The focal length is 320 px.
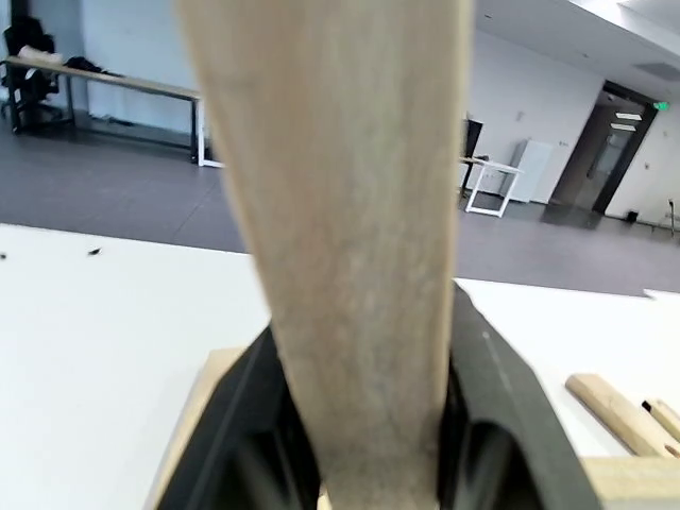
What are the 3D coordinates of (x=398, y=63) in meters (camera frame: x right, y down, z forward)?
(0.005, -0.023, 0.035)

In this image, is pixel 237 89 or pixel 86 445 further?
pixel 86 445

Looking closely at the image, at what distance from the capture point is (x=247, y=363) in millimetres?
61

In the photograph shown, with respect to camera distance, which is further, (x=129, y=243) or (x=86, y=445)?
(x=129, y=243)

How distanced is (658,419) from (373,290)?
0.43 metres

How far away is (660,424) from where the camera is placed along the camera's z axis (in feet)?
1.03

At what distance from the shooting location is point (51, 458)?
0.20m

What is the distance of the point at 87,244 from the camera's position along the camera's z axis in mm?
410

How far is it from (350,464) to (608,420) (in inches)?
15.18

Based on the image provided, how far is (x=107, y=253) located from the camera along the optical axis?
404mm

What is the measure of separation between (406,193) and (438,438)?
0.04 m

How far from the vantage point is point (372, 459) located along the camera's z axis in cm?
6.1

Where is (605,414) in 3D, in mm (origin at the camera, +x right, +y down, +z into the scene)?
(255, 146, 326)

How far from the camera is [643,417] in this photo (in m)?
0.32

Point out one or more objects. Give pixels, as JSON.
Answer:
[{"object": "leg", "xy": [350, 211]}]

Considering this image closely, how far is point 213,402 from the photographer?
5.7 centimetres

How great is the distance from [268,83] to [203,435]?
0.05 meters

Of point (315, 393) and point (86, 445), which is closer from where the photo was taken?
point (315, 393)
